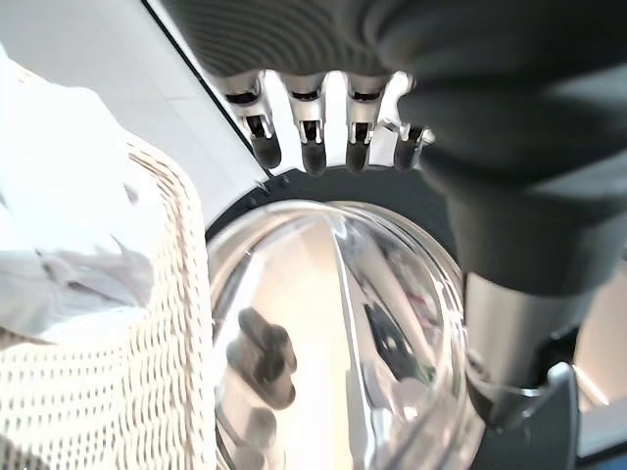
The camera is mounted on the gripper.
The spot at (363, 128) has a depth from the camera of 6.1 in.
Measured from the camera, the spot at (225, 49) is 3.1 in away.
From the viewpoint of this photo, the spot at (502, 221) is 2.4 in away.
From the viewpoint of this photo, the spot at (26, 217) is 6.9 in away.
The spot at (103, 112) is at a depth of 8.7 in.
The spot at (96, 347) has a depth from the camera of 8.6 in.
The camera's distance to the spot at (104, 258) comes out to 8.1 in.
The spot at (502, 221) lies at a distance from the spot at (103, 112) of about 10.6 in.
